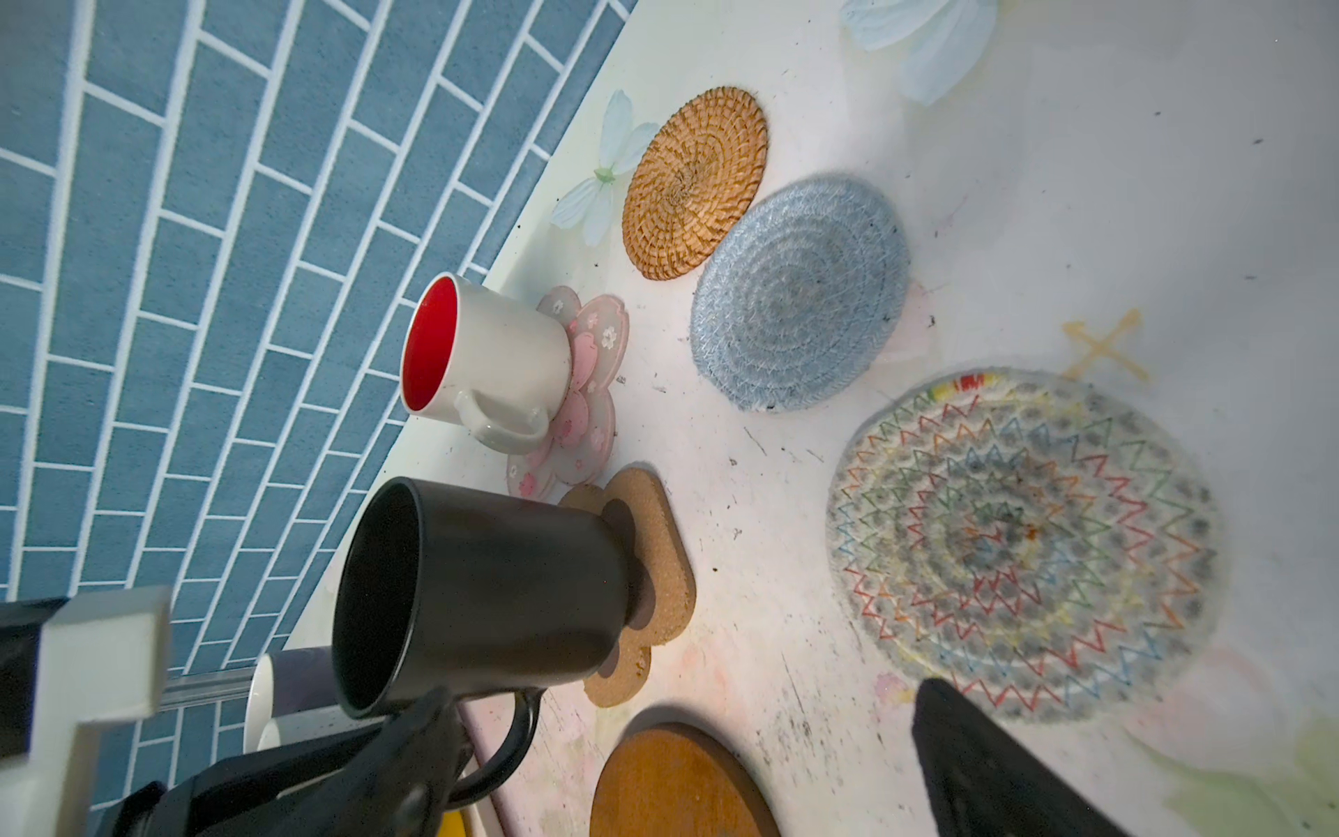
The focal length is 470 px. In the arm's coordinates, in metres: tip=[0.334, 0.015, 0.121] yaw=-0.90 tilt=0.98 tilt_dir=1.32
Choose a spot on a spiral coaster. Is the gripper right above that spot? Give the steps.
Spiral coaster: pixel (1029, 543)
Going straight down, the gripper lands at: (872, 646)
Gap right in the image ≈ 0.050 m
Gap up in the image ≈ 0.033 m
Image right, in the arm's axes = (cos(yaw), sin(yaw)) = (cos(-0.90), sin(-0.90)) = (0.622, -0.783)
Image up, in the arm's axes = (-sin(yaw), cos(yaw)) = (0.783, 0.622)
Move = gap right × image right + gap up × image up = 0.050 × (0.622, -0.783) + 0.033 × (0.783, 0.622) = (0.057, -0.019) m
Target = tip + move = (0.334, 0.015) + (0.057, -0.019) = (0.391, -0.004) m
Distance to move = √(0.057² + (-0.019)²) = 0.060 m
Lined up (within 0.02 m)? 0.060 ≥ 0.02, so no
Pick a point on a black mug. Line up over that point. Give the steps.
Black mug: pixel (492, 586)
Going straight down, the gripper lands at: (872, 646)
Gap right in the image ≈ -0.104 m
Gap up in the image ≈ 0.019 m
Image right, in the arm's axes = (cos(yaw), sin(yaw)) = (cos(-0.90), sin(-0.90)) = (0.622, -0.783)
Image up, in the arm's axes = (-sin(yaw), cos(yaw)) = (0.783, 0.622)
Move = gap right × image right + gap up × image up = -0.104 × (0.622, -0.783) + 0.019 × (0.783, 0.622) = (-0.050, 0.093) m
Target = tip + move = (0.334, 0.015) + (-0.050, 0.093) = (0.284, 0.108) m
Distance to move = √((-0.050)² + 0.093²) = 0.106 m
Lined up already (within 0.02 m)? 0.106 ≥ 0.02, so no
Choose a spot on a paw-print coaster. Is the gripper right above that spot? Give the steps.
Paw-print coaster: pixel (660, 536)
Going straight down, the gripper lands at: (872, 646)
Gap right in the image ≈ -0.104 m
Gap up in the image ≈ 0.041 m
Image right, in the arm's axes = (cos(yaw), sin(yaw)) = (cos(-0.90), sin(-0.90)) = (0.622, -0.783)
Image up, in the arm's axes = (-sin(yaw), cos(yaw)) = (0.783, 0.622)
Move = gap right × image right + gap up × image up = -0.104 × (0.622, -0.783) + 0.041 × (0.783, 0.622) = (-0.033, 0.107) m
Target = tip + move = (0.334, 0.015) + (-0.033, 0.107) = (0.301, 0.122) m
Distance to move = √((-0.033)² + 0.107²) = 0.112 m
Lined up (within 0.02 m)? 0.112 ≥ 0.02, so no
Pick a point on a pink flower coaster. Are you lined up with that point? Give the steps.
Pink flower coaster: pixel (598, 347)
Going straight down, the gripper lands at: (872, 646)
Gap right in the image ≈ -0.163 m
Gap up in the image ≈ 0.158 m
Image right, in the arm's axes = (cos(yaw), sin(yaw)) = (cos(-0.90), sin(-0.90)) = (0.622, -0.783)
Image up, in the arm's axes = (-sin(yaw), cos(yaw)) = (0.783, 0.622)
Move = gap right × image right + gap up × image up = -0.163 × (0.622, -0.783) + 0.158 × (0.783, 0.622) = (0.022, 0.226) m
Target = tip + move = (0.334, 0.015) + (0.022, 0.226) = (0.356, 0.241) m
Distance to move = √(0.022² + 0.226²) = 0.227 m
Lined up (within 0.02 m)? 0.227 ≥ 0.02, so no
